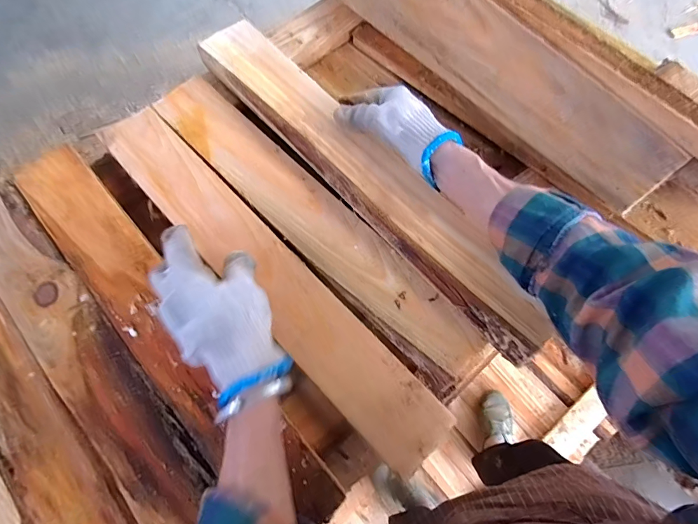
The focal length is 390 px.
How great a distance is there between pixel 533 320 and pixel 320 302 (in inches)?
7.87

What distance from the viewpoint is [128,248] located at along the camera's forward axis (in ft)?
1.351

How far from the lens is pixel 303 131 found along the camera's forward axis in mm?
429

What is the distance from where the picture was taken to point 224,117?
46.5cm

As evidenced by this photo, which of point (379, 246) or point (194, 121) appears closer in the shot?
point (379, 246)

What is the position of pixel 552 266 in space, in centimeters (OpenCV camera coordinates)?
(16.5, 0.3, 31.4)

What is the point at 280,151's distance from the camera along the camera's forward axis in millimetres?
447

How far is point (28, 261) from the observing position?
0.408m

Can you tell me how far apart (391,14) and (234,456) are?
1.664 feet

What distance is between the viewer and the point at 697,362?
210 millimetres

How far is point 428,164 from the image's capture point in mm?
372

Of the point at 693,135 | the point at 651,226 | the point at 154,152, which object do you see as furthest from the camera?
the point at 154,152

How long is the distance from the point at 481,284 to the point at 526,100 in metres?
0.207

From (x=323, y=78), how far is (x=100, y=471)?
1.666ft

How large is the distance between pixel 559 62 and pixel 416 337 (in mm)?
310

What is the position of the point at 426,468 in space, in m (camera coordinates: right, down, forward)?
(0.220, 0.587, 1.101)

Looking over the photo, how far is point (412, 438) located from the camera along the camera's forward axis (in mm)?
338

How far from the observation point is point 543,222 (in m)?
0.318

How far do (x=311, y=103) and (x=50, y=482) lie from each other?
1.463ft

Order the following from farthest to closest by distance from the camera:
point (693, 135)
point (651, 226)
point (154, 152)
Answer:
point (154, 152), point (651, 226), point (693, 135)

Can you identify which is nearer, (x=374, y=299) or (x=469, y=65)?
(x=374, y=299)

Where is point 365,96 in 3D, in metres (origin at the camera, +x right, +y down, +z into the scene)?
(0.019, -0.190, 0.446)

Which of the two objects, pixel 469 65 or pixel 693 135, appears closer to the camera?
pixel 693 135
